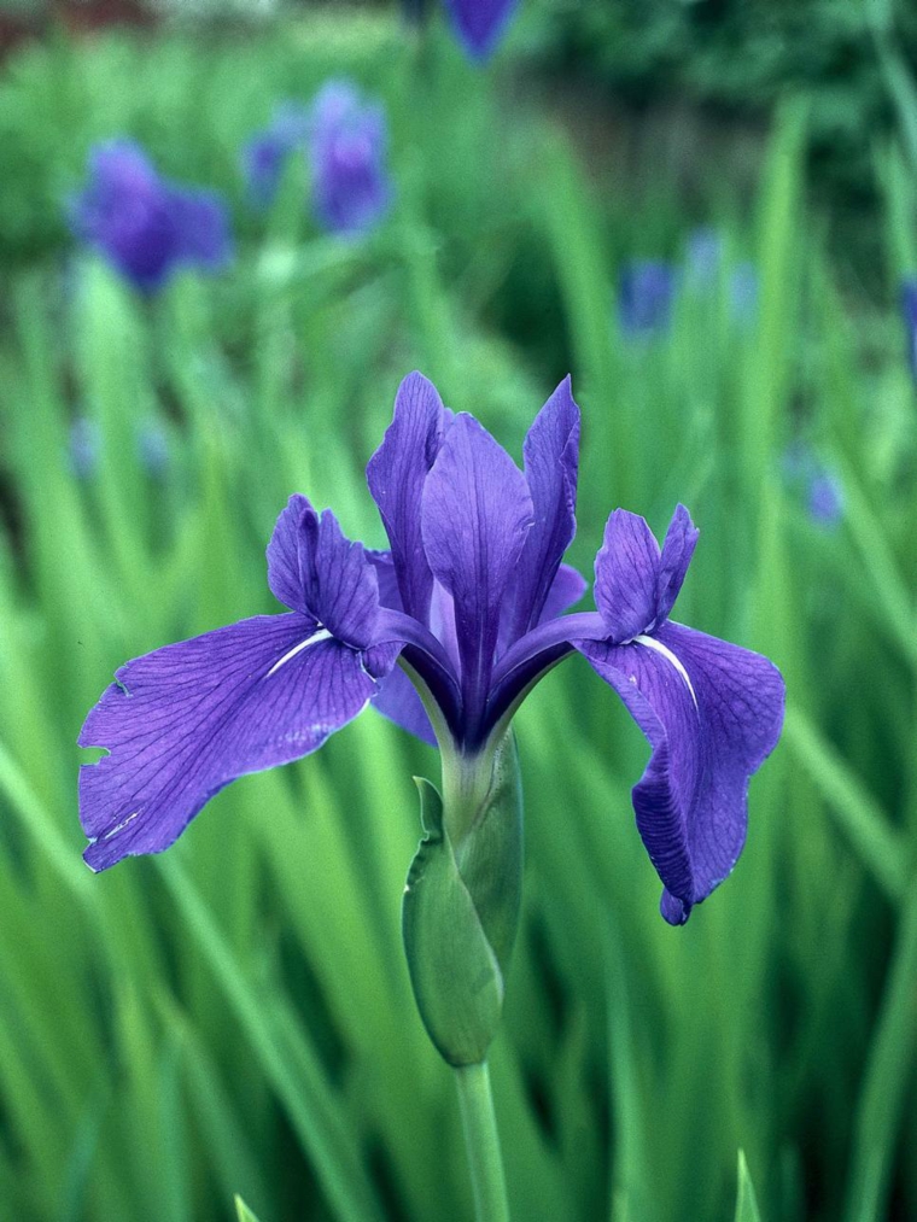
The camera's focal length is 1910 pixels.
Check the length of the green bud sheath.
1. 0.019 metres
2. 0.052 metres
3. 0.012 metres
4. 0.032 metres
2
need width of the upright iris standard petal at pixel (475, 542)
0.017 metres
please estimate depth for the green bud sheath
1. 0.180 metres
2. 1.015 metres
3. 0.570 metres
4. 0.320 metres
4
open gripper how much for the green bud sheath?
0.019 metres
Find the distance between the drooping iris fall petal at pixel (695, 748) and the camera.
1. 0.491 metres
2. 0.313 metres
2
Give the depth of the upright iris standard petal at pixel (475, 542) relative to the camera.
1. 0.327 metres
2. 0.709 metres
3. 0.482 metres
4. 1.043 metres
1
